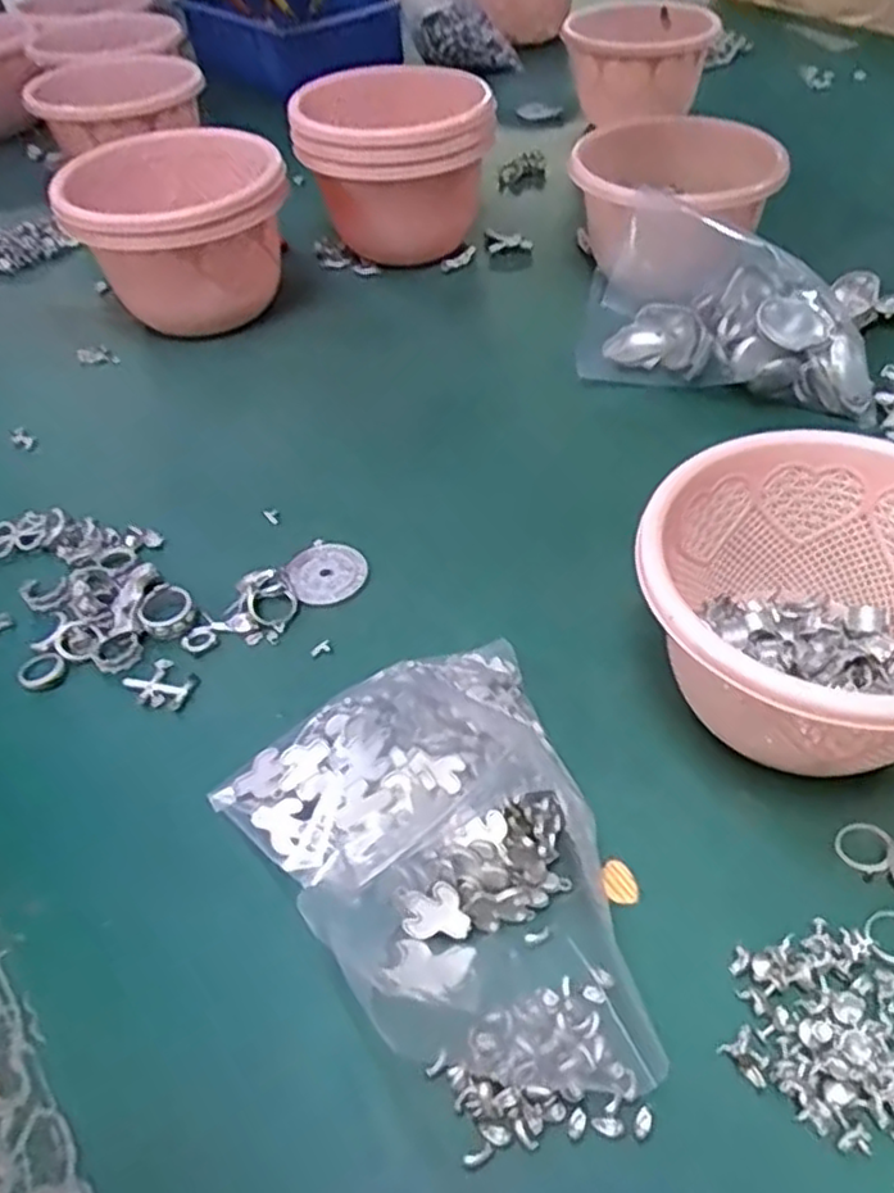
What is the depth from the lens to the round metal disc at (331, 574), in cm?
45.2
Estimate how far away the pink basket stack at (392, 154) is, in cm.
67.0
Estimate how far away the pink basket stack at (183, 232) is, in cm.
61.8
